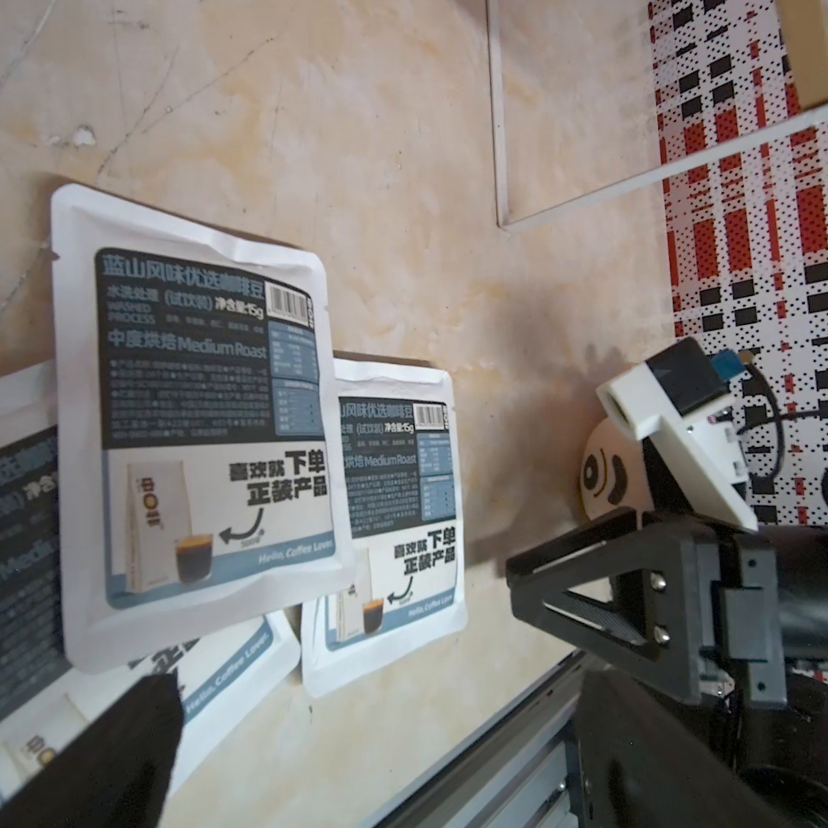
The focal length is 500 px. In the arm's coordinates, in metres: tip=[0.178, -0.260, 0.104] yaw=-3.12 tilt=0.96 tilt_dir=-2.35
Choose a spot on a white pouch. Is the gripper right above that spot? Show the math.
White pouch: pixel (206, 530)
Spot straight below the gripper: (195, 625)
Gap right in the image ≈ 0.002 m
Gap up in the image ≈ 0.026 m
Image right, in the arm's axes = (cos(yaw), sin(yaw)) = (cos(-3.12), sin(-3.12)) = (-1.000, -0.022)
Image up, in the arm's axes = (-sin(yaw), cos(yaw)) = (0.022, -1.000)
Move = gap right × image right + gap up × image up = 0.002 × (-1.000, -0.022) + 0.026 × (0.022, -1.000) = (-0.001, -0.026) m
Target = tip + move = (0.178, -0.260) + (-0.001, -0.026) = (0.177, -0.286) m
Length of the move = √((-0.001)² + (-0.026)²) = 0.026 m
Lined up (within 0.02 m)? 0.026 ≥ 0.02, so no
